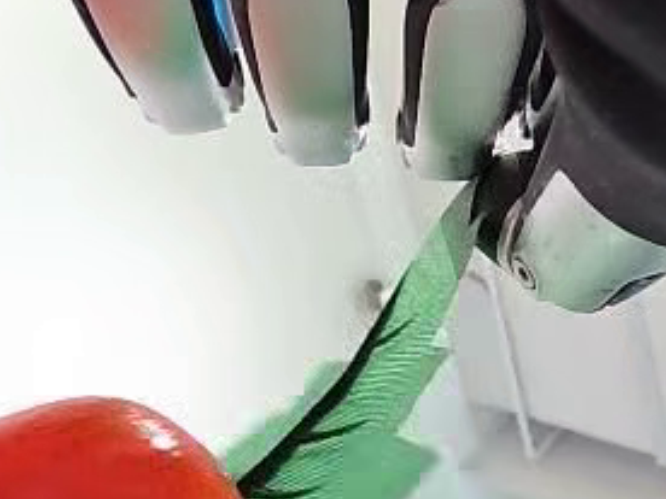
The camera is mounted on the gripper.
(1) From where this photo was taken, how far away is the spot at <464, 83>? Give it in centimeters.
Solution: 10.8 cm
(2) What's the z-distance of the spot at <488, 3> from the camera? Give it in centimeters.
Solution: 9.8 cm
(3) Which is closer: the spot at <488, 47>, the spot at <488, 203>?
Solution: The spot at <488, 47>
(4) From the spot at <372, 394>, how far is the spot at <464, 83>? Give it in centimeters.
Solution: 5.4 cm
